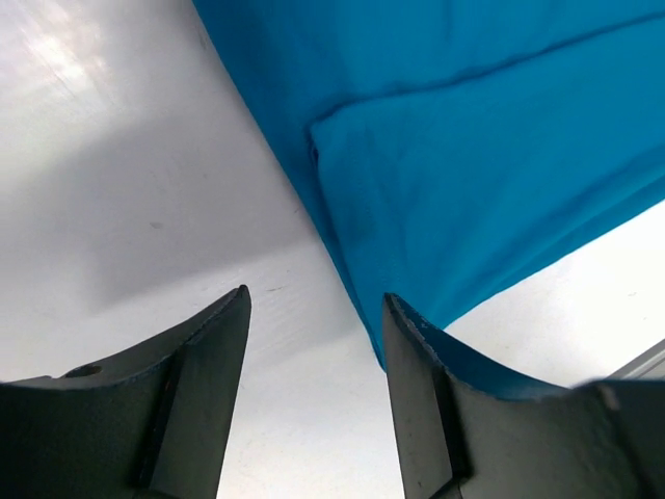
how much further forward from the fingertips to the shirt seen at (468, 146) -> 7.3 centimeters
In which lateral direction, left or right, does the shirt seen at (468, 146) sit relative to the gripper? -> Right
